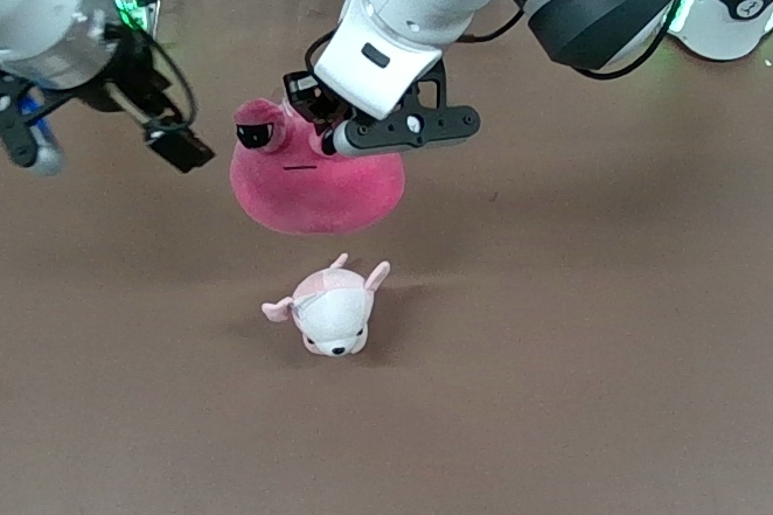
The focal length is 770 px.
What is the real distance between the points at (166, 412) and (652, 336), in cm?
70.1
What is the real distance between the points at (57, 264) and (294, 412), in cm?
43.8
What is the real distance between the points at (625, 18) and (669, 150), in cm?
75.5
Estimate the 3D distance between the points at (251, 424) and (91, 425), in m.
0.23
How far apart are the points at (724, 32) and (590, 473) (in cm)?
73.2
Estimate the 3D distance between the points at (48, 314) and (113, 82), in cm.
65.9
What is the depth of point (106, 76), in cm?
58.0
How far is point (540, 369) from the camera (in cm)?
109.2
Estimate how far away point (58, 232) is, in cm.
118.7
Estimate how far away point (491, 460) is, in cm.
105.1
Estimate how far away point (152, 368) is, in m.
1.11
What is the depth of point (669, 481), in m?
1.03
